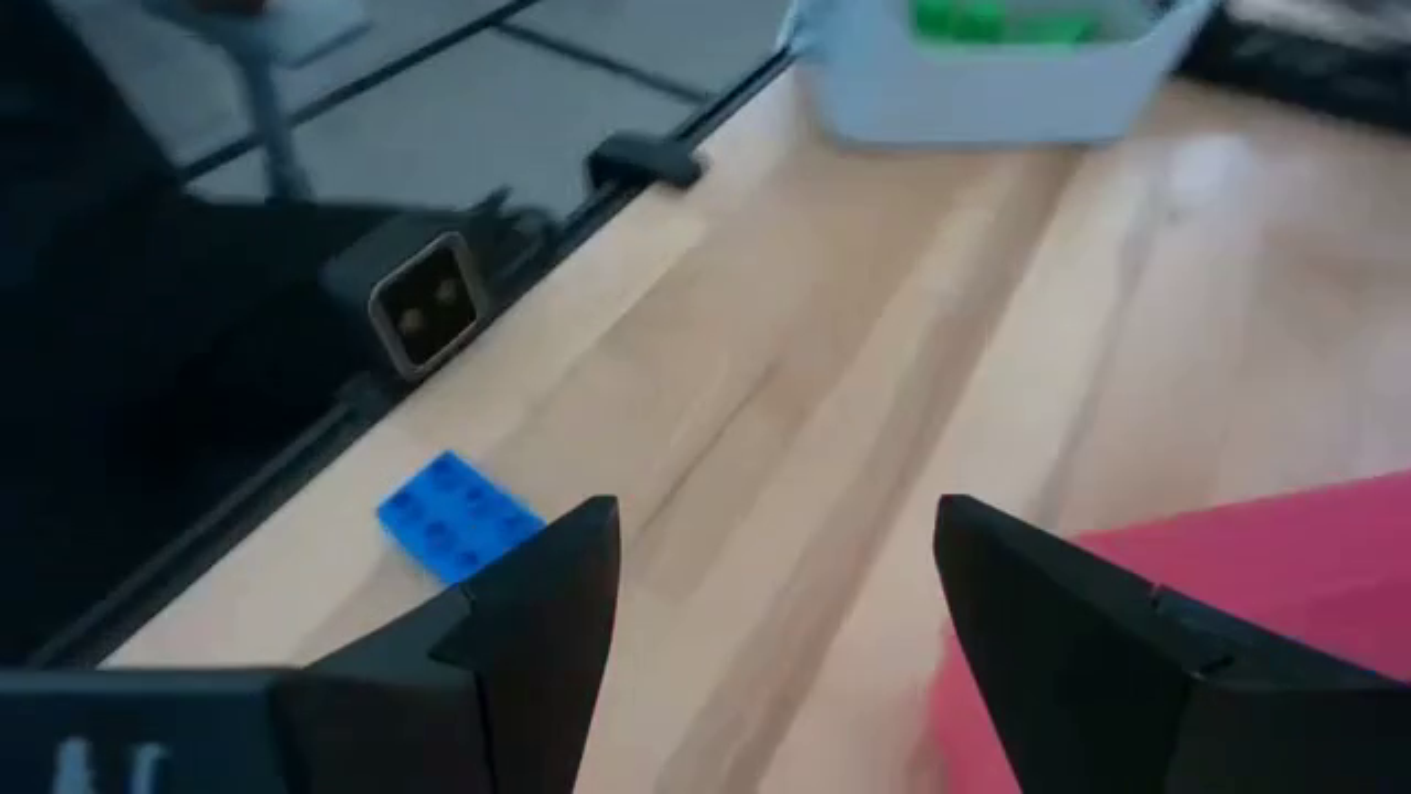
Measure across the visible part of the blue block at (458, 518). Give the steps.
Physical size ≈ 3.3 cm
Endpoints: (418, 559), (493, 484)
Size in the image = √((493 - 418)² + (559 - 484)²) = 106 px
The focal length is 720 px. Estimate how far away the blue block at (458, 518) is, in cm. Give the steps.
Depth = focal length · physical size / size in the image = 720 · 3.3 / 106 = 22.4 cm
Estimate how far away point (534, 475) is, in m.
0.27
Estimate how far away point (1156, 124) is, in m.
0.43
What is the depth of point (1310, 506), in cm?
18.2
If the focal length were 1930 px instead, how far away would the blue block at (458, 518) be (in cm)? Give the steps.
Depth = focal length · physical size / size in the image = 1930 · 3.3 / 106 = 60.1 cm
